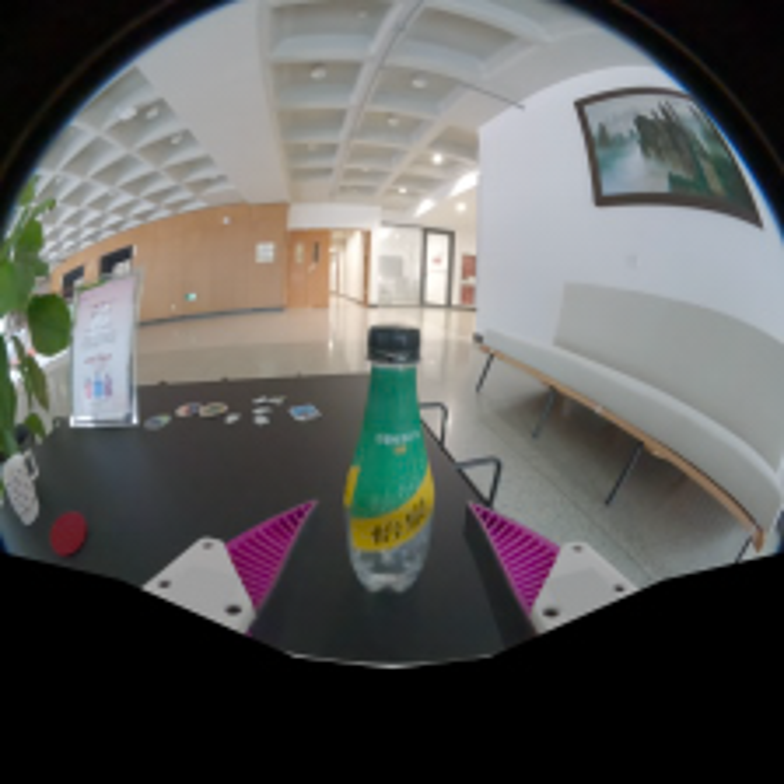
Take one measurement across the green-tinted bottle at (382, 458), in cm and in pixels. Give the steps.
Real size ≈ 4.3 cm
Endpoints: (355, 458), (425, 458)
Size in the image = 425 - 355 = 70 px
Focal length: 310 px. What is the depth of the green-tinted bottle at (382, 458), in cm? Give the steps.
Distance from the camera = focal length · real size / size in the image = 310 · 4.3 / 70 = 19.0 cm
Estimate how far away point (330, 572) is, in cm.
23.8
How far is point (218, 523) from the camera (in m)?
0.273
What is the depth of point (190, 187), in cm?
405.1
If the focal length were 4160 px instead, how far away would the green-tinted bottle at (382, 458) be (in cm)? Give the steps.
Distance from the camera = focal length · real size / size in the image = 4160 · 4.3 / 70 = 255.5 cm
